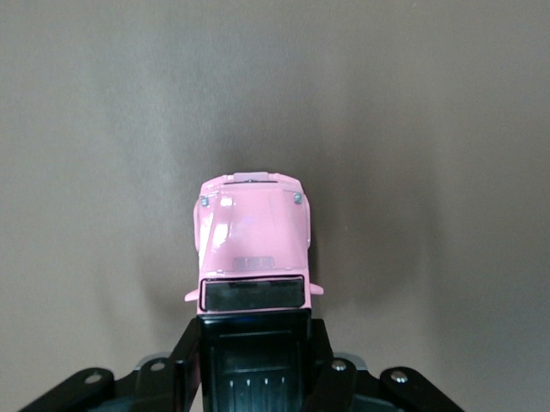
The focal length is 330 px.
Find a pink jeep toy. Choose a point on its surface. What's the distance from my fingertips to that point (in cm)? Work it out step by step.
Where the fingertips would meet: pixel (256, 335), depth ≈ 16.4 cm
Pink jeep toy: pixel (253, 232), depth ≈ 13.6 cm
Forward = object depth - fingertip depth = 13.6 - 16.4 = -2.8 cm
Right of the fingertips ≈ 0.0 cm
Down from the fingertips ≈ -5.3 cm
Straight-line distance = √(forward² + right² + down²) = √((-2.8)² + 0.0² + (-5.3)²) = 6.0 cm
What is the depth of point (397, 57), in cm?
16.5
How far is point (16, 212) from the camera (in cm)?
16.3
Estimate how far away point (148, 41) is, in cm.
15.8
